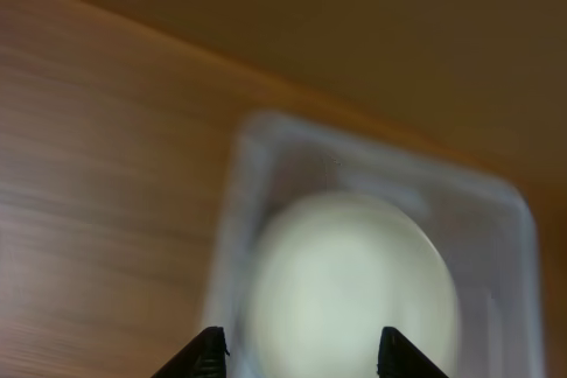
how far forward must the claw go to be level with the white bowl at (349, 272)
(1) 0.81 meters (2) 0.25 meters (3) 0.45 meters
(2) 0.25 meters
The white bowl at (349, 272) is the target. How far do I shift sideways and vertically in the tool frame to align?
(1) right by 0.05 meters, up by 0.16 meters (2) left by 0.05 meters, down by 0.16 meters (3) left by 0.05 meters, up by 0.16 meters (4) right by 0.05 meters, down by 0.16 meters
(4) right by 0.05 meters, down by 0.16 meters
